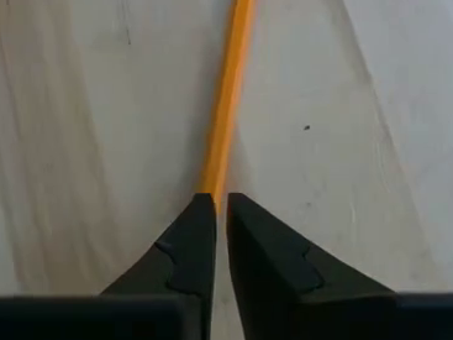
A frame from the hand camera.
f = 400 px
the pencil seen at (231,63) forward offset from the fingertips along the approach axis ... 1.1 inches
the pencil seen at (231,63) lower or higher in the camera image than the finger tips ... higher
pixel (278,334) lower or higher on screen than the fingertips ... lower
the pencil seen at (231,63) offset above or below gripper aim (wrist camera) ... 1.4 inches up
